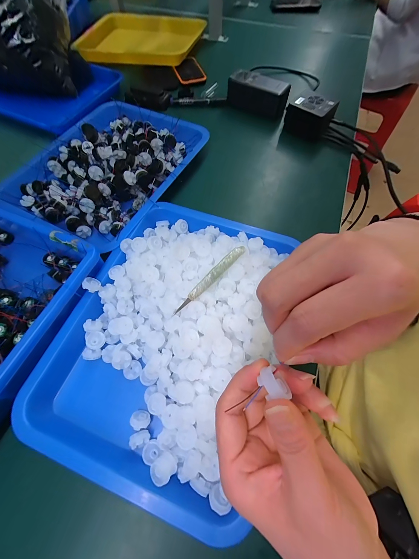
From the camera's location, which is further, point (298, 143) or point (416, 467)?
point (298, 143)

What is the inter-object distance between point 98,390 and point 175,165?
366mm

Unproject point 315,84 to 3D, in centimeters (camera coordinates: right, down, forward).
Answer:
(25.1, -46.2, 52.3)

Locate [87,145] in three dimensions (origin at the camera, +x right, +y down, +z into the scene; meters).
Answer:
(-0.216, -0.236, 0.389)

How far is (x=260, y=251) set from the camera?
11.65 inches

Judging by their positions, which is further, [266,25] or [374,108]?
[374,108]

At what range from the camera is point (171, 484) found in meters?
0.20

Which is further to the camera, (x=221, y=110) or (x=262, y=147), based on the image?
(x=221, y=110)

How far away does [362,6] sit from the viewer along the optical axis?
37.67 inches

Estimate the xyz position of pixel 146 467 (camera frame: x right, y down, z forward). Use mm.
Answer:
(-63, 185, 217)

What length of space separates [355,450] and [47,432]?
32.6 centimetres

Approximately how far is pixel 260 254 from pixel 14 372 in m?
0.30

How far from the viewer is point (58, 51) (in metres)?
0.49

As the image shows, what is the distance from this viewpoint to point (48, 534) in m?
0.21

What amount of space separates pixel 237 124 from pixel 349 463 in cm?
61.6

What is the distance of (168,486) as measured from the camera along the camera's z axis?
0.20 m

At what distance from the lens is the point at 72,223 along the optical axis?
1.128 ft

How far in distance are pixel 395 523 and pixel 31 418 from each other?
0.32 metres

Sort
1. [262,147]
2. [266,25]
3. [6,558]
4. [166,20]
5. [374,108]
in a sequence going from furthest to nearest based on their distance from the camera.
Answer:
[374,108], [266,25], [166,20], [262,147], [6,558]

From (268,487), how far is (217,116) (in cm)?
62.0

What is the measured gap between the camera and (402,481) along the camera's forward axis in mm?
162

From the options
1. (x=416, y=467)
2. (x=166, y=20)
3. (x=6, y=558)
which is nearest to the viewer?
(x=416, y=467)

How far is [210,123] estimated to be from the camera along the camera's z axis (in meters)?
0.49
